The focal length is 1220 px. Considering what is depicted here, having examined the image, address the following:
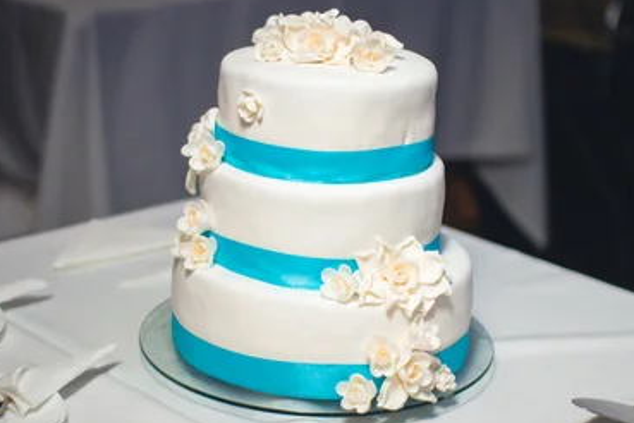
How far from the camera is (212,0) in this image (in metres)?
2.90

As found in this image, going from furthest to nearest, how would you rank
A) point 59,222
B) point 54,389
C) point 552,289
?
1. point 59,222
2. point 552,289
3. point 54,389

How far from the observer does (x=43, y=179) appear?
266 centimetres

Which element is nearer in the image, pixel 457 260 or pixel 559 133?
pixel 457 260

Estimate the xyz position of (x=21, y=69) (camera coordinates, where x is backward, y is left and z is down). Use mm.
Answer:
(-2846, 691, -332)

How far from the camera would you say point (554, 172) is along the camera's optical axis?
4.39 m

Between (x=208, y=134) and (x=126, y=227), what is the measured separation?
0.42 m

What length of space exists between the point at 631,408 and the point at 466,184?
306cm

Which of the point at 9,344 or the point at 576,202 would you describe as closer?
the point at 9,344

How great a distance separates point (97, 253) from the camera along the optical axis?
152cm

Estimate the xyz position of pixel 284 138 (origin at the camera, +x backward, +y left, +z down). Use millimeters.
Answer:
(-1174, 31, -70)

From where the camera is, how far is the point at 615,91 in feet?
13.9

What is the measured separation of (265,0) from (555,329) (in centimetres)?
177

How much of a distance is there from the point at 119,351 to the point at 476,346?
39cm

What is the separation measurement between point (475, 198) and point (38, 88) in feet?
5.99

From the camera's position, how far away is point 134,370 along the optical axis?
125 cm

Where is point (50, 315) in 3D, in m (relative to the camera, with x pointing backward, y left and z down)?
(-1.37, 0.30, 0.12)

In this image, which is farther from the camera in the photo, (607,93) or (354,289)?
(607,93)

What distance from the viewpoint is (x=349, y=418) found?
3.84 feet

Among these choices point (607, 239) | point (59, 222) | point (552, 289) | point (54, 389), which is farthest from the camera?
point (607, 239)

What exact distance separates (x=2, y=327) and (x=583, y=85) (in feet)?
11.0

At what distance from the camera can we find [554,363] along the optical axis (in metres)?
1.31

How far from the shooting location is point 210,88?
113 inches
